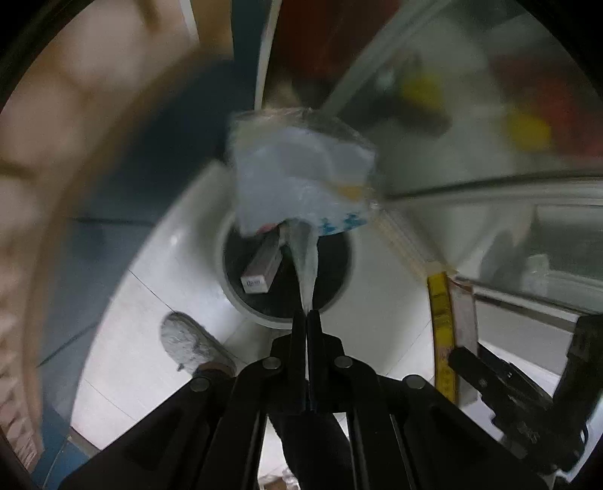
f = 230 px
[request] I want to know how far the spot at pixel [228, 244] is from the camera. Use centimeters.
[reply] 40.0 cm
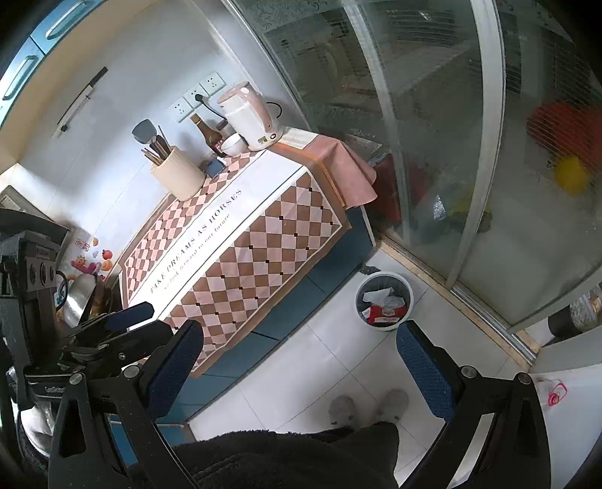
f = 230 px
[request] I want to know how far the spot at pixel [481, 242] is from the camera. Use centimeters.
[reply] 60.0 cm
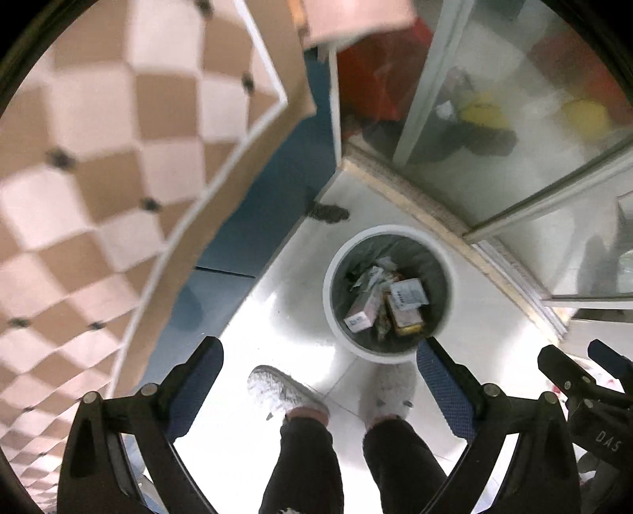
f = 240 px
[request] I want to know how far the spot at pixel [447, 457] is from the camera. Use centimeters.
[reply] 58.0 cm
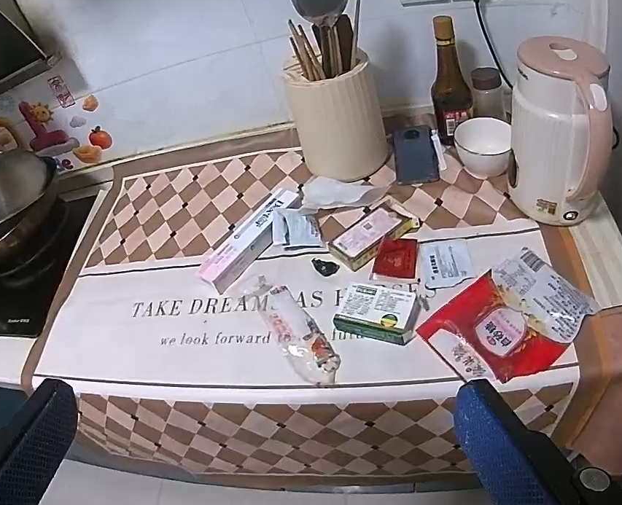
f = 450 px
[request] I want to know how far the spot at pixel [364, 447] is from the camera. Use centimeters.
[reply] 59.6 cm
